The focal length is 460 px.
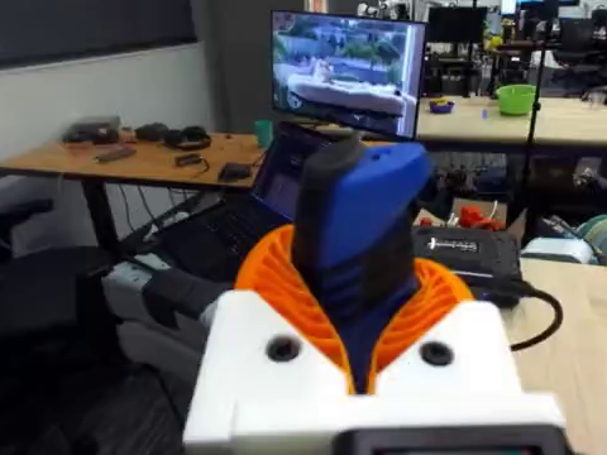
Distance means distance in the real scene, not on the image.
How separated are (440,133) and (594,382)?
5.365 ft

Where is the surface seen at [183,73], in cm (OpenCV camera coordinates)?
(-79.4, -103.1, 316.7)

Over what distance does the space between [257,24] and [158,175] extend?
1.71 meters

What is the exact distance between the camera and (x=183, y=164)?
1802 mm

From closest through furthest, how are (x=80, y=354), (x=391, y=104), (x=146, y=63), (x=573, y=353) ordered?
(x=573, y=353) → (x=391, y=104) → (x=80, y=354) → (x=146, y=63)

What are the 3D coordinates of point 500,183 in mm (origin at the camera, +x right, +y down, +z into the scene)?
(1202, -267, 2735)

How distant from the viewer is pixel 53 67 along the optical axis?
7.491ft

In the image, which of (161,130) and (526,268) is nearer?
(526,268)

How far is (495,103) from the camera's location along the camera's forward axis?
2.57m

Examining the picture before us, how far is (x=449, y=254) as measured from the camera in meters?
0.79

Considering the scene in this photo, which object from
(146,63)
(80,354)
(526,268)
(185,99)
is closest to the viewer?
(526,268)

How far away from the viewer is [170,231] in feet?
3.56

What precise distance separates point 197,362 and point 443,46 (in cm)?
526.9

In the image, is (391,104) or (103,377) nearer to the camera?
(391,104)

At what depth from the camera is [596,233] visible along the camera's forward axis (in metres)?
1.01

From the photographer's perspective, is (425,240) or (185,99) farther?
(185,99)

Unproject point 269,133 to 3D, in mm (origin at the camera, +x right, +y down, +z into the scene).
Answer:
(-139, -400, 1974)

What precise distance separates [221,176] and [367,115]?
54.2cm

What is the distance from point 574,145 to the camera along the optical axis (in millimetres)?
1918

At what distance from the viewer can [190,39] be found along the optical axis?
3.21 metres

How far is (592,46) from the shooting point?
5919 mm

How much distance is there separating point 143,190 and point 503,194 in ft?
7.06

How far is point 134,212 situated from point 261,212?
199.8 centimetres
